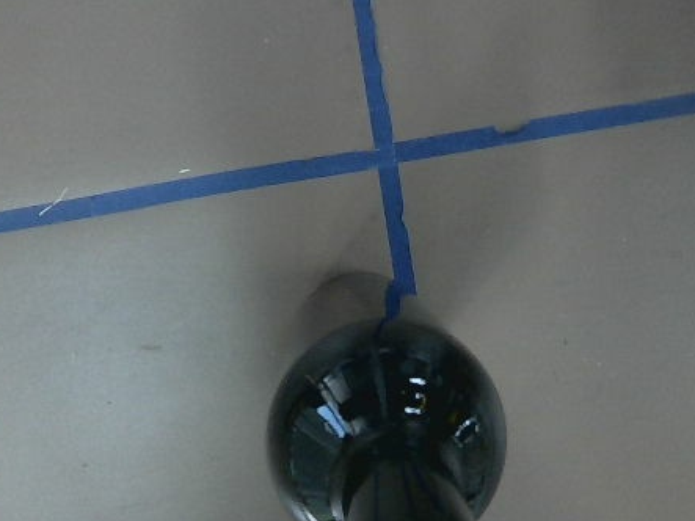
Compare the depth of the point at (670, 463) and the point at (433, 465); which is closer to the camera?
the point at (433, 465)

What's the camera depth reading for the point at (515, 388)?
15 inches

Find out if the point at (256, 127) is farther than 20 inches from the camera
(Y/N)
N

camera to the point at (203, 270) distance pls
14 inches

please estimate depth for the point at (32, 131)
14 inches

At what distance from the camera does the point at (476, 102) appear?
14 inches

